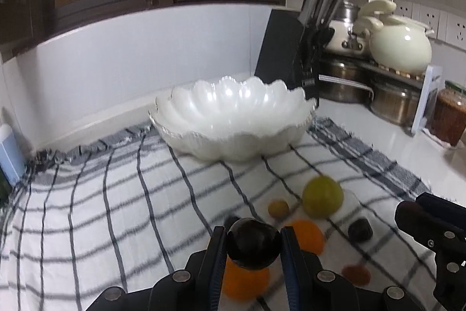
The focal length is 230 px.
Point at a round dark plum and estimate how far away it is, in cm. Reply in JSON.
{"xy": [253, 244], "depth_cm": 10.7}
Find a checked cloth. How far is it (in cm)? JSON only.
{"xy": [105, 219], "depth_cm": 25.3}
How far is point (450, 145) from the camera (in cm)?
40.0
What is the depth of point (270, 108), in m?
0.465
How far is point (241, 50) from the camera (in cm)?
54.0
